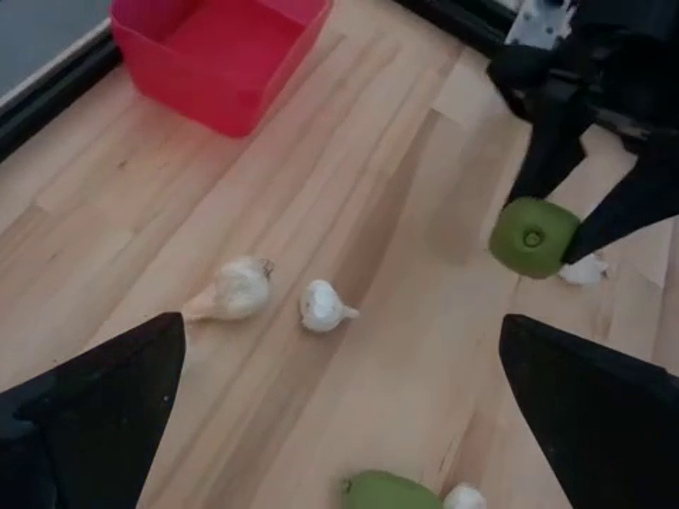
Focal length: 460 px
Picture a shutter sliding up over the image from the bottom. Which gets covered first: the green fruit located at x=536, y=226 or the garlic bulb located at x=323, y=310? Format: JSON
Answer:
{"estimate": "the garlic bulb"}
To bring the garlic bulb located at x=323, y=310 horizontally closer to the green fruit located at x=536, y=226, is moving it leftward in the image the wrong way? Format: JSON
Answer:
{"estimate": "yes"}
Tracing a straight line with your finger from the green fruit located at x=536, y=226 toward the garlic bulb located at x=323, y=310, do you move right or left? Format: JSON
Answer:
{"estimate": "left"}
